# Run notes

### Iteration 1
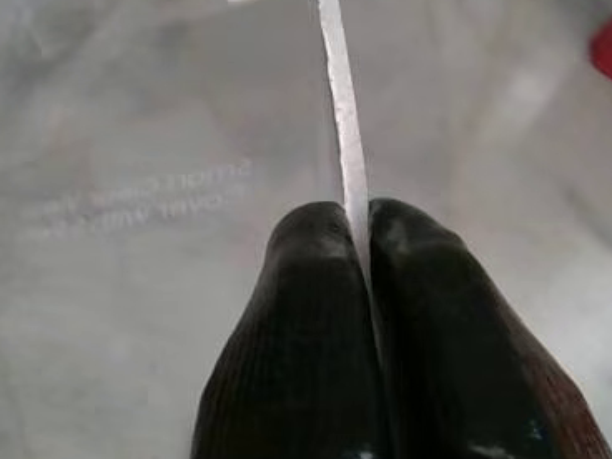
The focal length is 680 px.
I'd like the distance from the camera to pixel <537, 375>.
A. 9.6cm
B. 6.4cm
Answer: B. 6.4cm
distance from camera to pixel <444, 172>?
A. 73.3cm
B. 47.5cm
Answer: A. 73.3cm
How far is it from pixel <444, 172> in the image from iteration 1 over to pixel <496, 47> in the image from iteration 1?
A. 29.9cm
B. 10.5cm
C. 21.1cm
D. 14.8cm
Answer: C. 21.1cm
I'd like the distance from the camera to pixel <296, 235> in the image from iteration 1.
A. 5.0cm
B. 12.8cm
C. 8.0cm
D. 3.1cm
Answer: C. 8.0cm

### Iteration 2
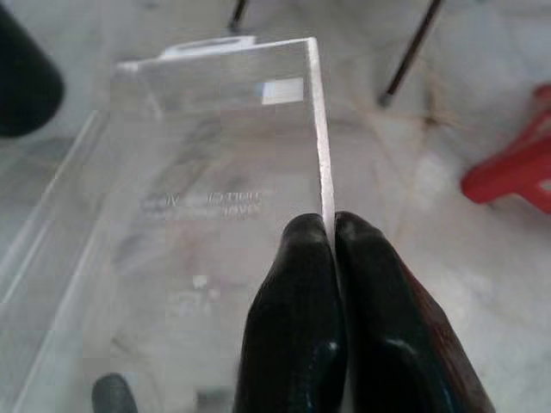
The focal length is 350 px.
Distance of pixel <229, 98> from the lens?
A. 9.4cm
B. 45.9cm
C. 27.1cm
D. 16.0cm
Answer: D. 16.0cm

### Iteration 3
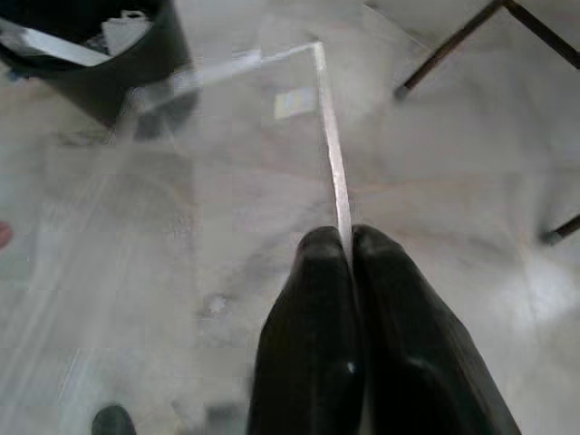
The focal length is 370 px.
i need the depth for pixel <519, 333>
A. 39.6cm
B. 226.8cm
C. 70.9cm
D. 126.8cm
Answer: C. 70.9cm

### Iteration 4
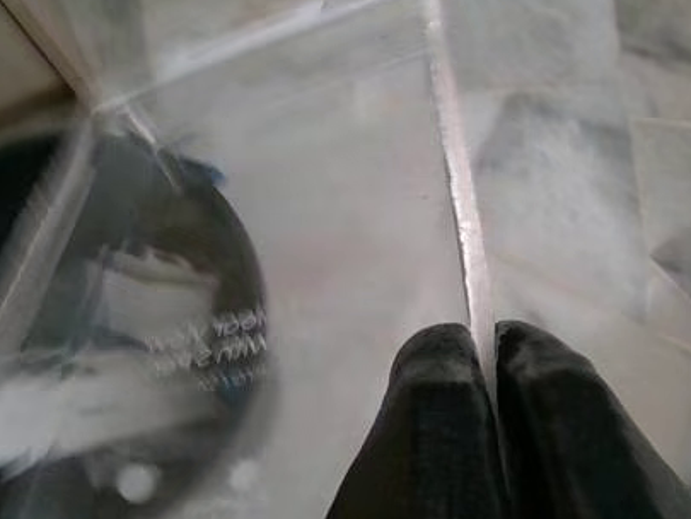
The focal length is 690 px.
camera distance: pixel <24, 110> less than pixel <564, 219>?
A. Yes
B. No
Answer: B. No
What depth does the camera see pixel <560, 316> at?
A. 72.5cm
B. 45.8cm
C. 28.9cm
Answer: A. 72.5cm
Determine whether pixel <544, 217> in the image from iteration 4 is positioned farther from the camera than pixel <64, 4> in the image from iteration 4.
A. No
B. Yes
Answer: A. No
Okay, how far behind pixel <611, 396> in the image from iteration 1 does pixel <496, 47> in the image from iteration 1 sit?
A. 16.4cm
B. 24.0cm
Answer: A. 16.4cm
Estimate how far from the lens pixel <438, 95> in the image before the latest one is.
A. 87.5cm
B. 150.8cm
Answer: A. 87.5cm
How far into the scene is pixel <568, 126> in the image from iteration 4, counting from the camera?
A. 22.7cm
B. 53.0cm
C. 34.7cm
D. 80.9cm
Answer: D. 80.9cm
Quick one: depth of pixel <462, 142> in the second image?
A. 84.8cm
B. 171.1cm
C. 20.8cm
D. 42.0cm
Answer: A. 84.8cm
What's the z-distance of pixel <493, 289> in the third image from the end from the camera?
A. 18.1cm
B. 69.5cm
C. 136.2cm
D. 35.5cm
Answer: B. 69.5cm
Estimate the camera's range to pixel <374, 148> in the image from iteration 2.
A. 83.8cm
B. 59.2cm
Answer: A. 83.8cm
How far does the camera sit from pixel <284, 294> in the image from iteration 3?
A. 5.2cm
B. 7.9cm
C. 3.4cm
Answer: B. 7.9cm
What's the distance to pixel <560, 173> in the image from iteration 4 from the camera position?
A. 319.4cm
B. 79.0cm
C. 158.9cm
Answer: B. 79.0cm
